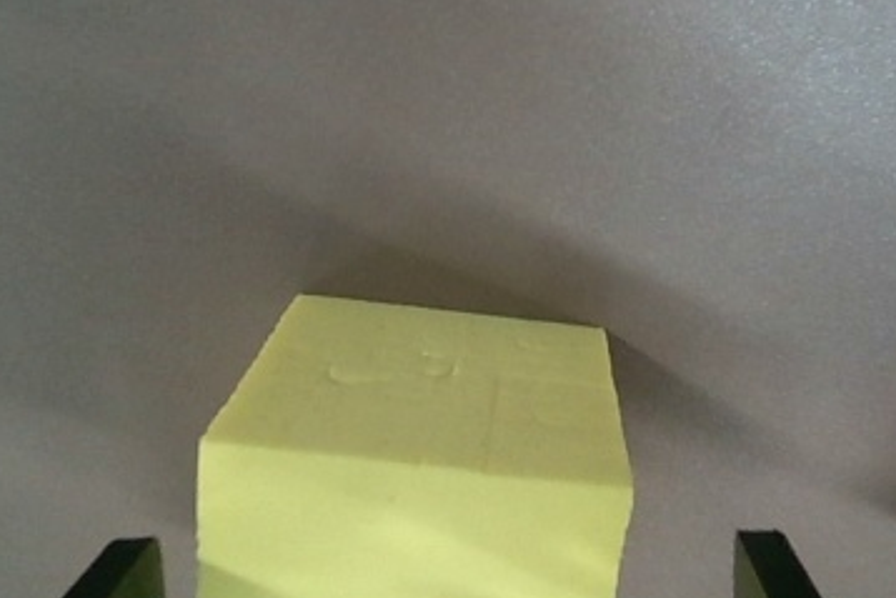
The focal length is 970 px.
TCP vertical move in camera frame for the yellow block	Up
the yellow block side-to-side offset	Left: 0.3 centimeters
